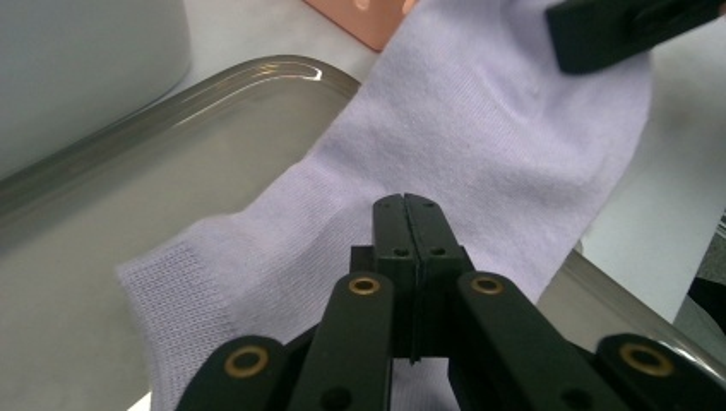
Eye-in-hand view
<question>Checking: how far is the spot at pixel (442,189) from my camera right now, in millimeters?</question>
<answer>99 mm</answer>
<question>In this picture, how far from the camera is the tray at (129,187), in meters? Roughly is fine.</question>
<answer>0.12 m</answer>
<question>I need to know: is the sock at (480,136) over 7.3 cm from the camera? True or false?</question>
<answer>True</answer>
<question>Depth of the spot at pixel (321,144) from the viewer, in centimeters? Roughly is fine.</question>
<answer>11 cm</answer>
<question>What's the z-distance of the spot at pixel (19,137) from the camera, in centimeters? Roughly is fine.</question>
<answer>11 cm</answer>
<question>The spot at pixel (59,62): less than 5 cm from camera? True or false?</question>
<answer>False</answer>
